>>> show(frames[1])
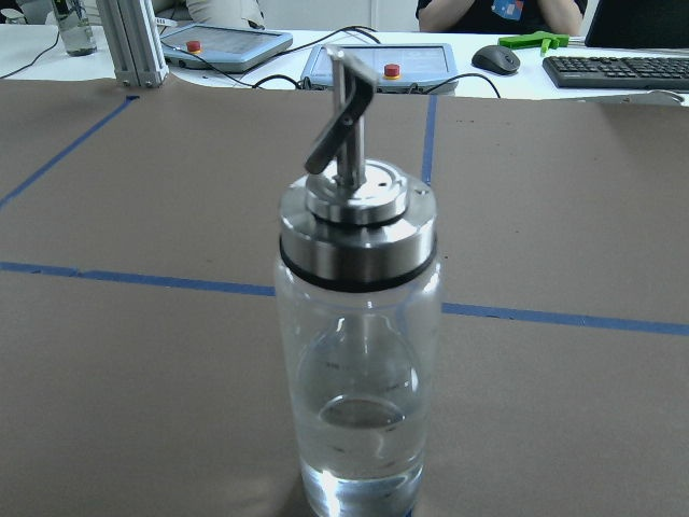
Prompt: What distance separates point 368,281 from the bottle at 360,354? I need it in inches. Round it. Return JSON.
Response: {"result_in": 1}

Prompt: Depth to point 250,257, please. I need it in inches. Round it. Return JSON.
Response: {"result_in": 16}

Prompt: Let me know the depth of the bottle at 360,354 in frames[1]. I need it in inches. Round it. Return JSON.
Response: {"result_in": 6}

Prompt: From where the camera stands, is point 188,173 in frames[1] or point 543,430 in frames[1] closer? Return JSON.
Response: {"result": "point 543,430 in frames[1]"}

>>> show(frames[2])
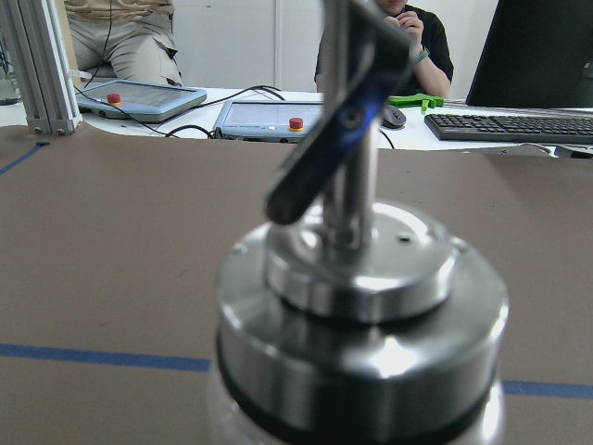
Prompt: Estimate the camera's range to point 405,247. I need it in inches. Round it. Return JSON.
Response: {"result_in": 5}

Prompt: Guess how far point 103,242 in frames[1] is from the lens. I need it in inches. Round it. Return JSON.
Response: {"result_in": 17}

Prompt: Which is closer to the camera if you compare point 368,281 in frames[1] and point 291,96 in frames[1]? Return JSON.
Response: {"result": "point 368,281 in frames[1]"}

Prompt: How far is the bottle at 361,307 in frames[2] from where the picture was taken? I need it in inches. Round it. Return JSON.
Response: {"result_in": 5}

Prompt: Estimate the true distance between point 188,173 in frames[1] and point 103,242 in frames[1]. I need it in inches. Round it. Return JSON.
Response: {"result_in": 5}

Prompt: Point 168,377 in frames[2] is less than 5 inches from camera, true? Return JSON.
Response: {"result": false}

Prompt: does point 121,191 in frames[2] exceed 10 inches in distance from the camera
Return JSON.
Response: {"result": true}

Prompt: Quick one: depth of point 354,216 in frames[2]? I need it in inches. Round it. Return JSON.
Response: {"result_in": 5}

